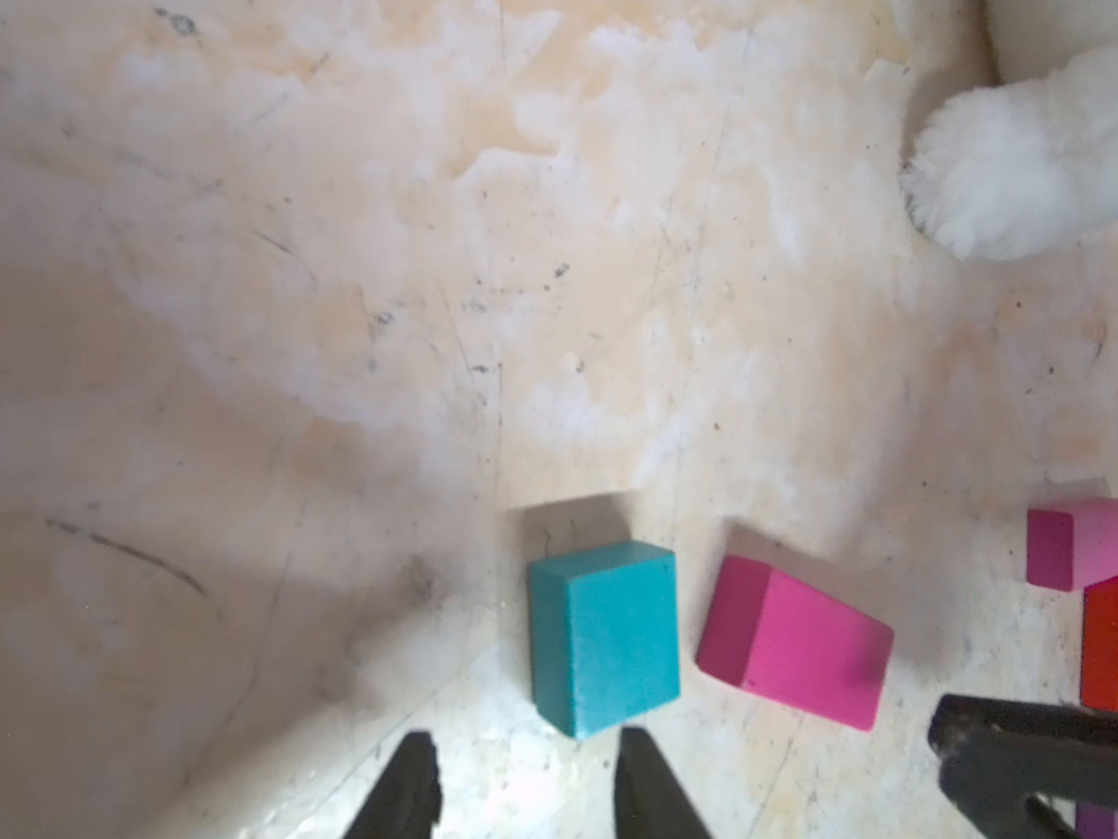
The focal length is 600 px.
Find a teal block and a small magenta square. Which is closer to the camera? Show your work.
Teal block: pixel (606, 633), depth ≈ 11.8 cm
Small magenta square: pixel (1089, 557), depth ≈ 24.4 cm
Depths: 11.8 < 24.4
Answer: teal block
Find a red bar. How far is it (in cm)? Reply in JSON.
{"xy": [1114, 641], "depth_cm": 27.0}
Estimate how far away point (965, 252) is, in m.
0.198
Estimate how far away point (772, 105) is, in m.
0.162
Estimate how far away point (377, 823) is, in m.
0.073
